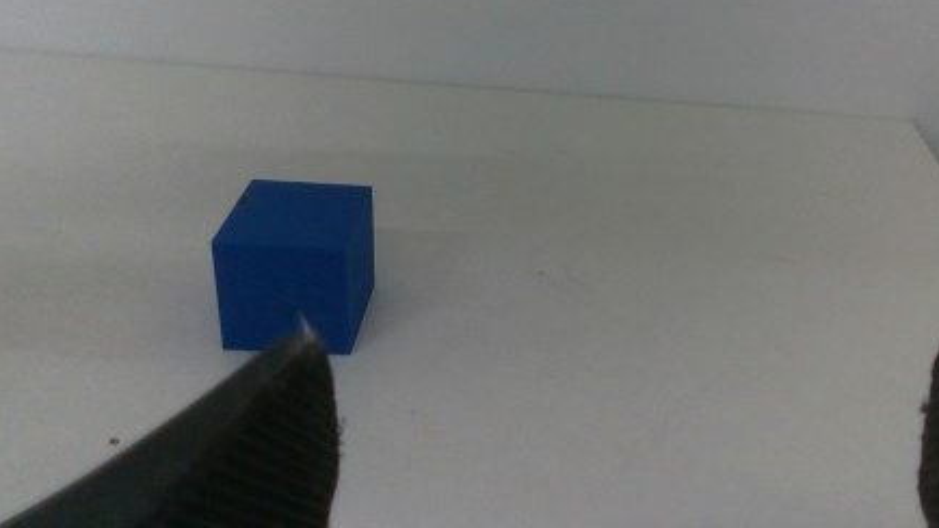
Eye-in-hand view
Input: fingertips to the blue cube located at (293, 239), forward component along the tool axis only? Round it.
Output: Around 24 centimeters forward.
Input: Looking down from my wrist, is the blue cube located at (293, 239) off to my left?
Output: Yep.
